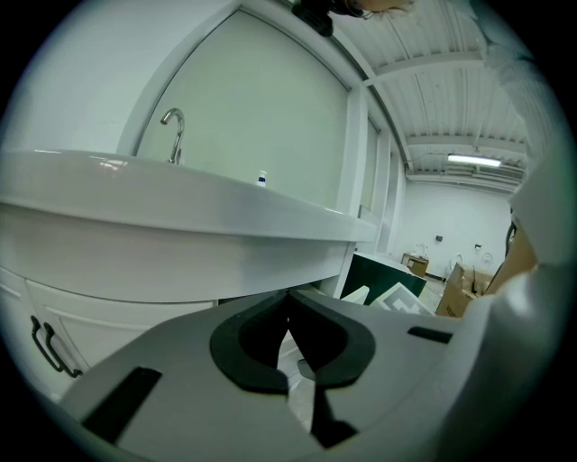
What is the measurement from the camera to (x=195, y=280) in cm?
12.9

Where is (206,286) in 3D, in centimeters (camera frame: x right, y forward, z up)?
(-9.4, 13.8, -6.7)

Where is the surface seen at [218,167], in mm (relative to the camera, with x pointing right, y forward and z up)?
(-344, 613, 312)

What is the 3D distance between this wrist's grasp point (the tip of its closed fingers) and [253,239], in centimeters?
8.2

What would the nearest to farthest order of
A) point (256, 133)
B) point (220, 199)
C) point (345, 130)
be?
point (220, 199) → point (256, 133) → point (345, 130)

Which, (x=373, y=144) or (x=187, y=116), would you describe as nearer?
(x=187, y=116)

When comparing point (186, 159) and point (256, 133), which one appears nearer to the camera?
point (186, 159)

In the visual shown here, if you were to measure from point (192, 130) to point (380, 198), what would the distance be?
219.5 centimetres

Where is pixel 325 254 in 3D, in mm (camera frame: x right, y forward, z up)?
(76, 264, -52)

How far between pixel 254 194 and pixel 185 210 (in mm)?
58

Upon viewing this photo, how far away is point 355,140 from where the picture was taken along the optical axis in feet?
3.757

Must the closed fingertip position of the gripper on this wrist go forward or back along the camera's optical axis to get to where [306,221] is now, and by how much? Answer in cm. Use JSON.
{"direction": "forward", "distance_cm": 5.2}

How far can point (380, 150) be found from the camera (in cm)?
171.9

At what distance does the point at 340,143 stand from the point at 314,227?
4.607 ft

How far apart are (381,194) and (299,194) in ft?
4.944

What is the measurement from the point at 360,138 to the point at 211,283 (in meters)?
1.617

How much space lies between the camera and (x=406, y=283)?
0.366 metres

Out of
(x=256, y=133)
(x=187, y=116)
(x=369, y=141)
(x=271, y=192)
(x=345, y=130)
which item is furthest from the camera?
(x=369, y=141)

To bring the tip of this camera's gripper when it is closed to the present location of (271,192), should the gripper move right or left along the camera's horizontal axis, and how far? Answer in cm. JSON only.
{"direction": "left", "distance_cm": 2.2}

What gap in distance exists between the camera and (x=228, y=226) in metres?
0.109

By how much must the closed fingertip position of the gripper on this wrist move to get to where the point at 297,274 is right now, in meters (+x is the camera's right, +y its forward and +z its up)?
(0.011, 0.118, -0.026)

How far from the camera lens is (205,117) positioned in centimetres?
50.6

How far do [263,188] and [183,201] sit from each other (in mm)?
68

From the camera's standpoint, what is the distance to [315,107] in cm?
90.6

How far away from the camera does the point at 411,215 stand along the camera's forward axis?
2.654 metres

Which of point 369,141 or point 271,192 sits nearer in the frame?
point 271,192

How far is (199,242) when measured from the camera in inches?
4.92
